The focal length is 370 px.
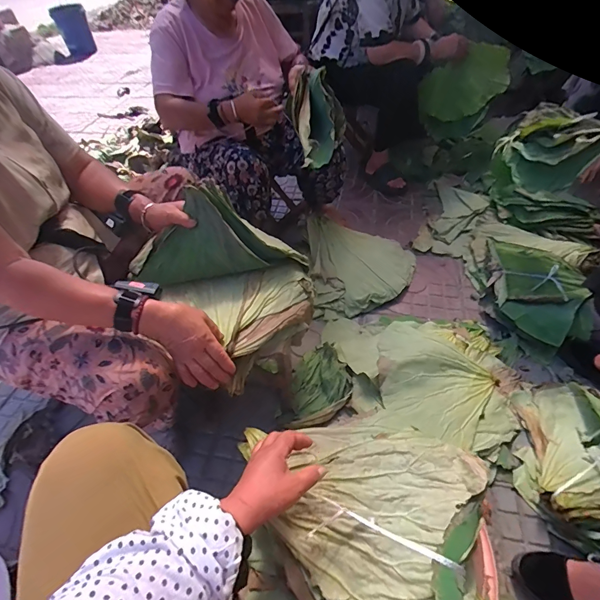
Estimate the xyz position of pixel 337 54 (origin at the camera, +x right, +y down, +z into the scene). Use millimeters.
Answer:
(160, -1054, 1587)

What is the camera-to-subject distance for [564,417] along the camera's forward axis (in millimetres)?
867

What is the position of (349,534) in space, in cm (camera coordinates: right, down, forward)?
(7.2, 34.2, 54.0)

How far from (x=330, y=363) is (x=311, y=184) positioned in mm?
624

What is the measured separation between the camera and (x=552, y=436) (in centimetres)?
85.0

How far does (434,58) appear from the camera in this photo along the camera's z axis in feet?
4.94

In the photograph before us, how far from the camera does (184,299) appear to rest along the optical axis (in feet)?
2.45

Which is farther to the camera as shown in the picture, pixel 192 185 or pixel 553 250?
pixel 553 250

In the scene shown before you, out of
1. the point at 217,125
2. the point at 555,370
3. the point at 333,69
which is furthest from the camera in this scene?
the point at 333,69

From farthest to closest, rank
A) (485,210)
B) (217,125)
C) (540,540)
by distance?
(485,210) > (217,125) > (540,540)

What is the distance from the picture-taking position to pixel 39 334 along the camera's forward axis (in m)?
0.62

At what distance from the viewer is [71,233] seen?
726 mm

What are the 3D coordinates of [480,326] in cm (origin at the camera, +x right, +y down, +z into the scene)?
(53.6, 7.8, 110.2)

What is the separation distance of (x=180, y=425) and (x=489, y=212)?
4.378 ft

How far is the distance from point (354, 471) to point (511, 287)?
0.83 m

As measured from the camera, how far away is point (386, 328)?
1056 millimetres

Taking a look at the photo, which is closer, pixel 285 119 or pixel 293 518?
pixel 293 518

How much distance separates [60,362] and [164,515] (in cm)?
33.3

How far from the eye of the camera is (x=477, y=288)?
1213 mm

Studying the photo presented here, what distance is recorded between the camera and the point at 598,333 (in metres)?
1.00

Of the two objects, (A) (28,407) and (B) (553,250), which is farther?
(B) (553,250)

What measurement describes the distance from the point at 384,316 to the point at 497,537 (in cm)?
61.7

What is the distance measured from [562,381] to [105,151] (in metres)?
2.36
